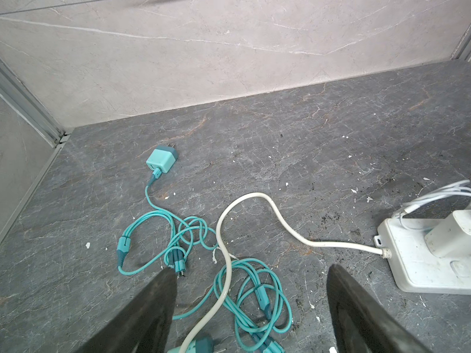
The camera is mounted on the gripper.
lateral correction for the blocky teal plug at pixel <161, 159> = left
gripper advance needed to reach the blocky teal plug at pixel <161, 159> (centimeters) = 28.8
